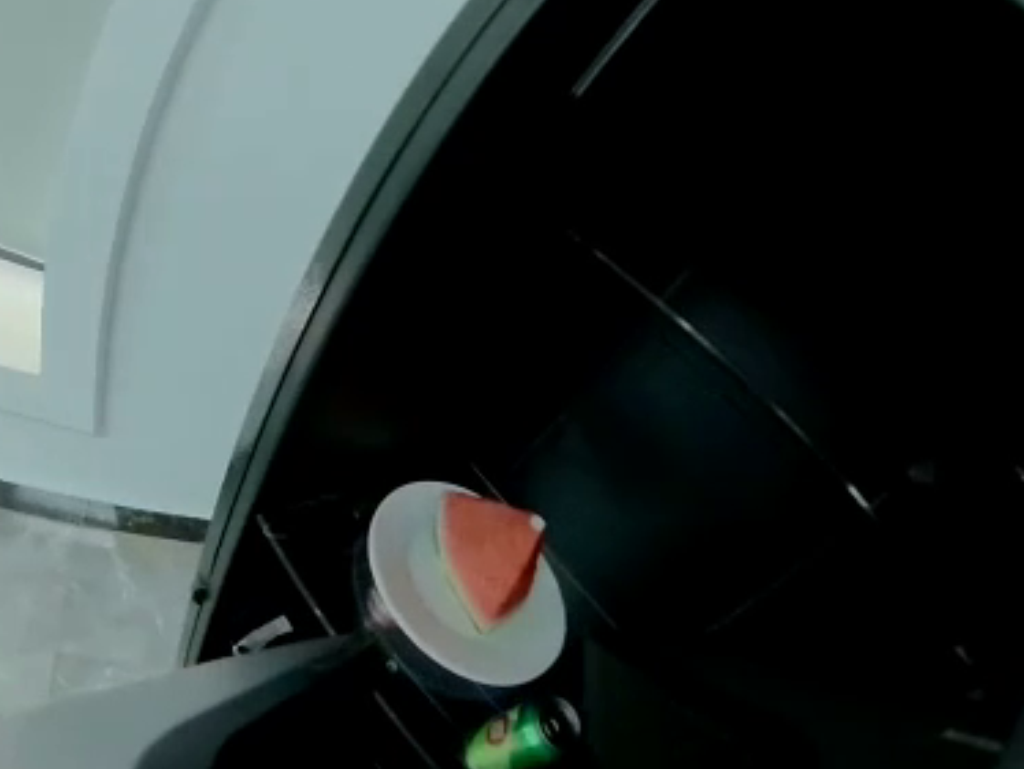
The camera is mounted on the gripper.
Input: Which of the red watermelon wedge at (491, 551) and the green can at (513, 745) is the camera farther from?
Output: The green can.
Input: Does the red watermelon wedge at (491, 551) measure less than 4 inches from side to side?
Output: Yes.
